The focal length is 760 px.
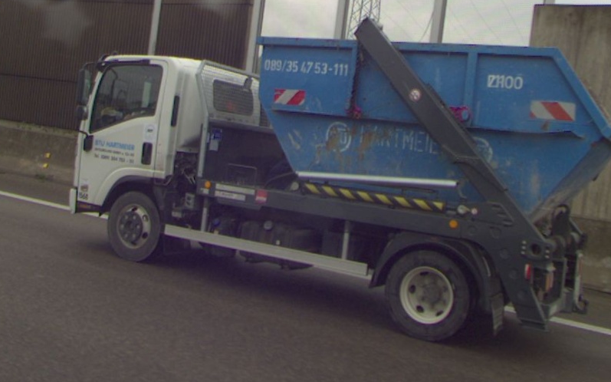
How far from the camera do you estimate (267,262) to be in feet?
24.4

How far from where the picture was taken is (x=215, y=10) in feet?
54.7

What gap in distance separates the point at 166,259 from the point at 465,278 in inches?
126

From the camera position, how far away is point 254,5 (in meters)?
16.1

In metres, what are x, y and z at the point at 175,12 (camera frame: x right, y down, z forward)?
(-3.07, -4.02, 17.31)

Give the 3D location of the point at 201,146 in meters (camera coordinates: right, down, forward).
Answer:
(-1.10, -0.45, 7.81)

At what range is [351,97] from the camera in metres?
7.15

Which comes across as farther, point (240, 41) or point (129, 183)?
point (240, 41)

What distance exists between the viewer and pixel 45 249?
800 cm

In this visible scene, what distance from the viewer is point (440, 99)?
6756 millimetres

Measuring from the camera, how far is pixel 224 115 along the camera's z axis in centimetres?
771

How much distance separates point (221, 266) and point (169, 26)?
1016 cm

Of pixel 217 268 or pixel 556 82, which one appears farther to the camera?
pixel 217 268

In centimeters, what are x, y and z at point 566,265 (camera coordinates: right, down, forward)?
(205, 55, 619)

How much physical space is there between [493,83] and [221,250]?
3155 mm

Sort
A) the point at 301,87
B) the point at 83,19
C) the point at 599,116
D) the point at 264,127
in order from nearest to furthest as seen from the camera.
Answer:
the point at 599,116, the point at 264,127, the point at 301,87, the point at 83,19

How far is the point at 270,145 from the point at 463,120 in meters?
1.97

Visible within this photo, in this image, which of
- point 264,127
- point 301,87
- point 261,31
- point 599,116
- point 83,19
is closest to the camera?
point 599,116

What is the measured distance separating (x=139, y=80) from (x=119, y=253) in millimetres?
1926

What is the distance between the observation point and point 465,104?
6617 millimetres

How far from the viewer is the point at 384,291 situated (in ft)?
28.5

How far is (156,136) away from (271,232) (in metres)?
1.70

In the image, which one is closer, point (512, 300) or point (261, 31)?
point (512, 300)
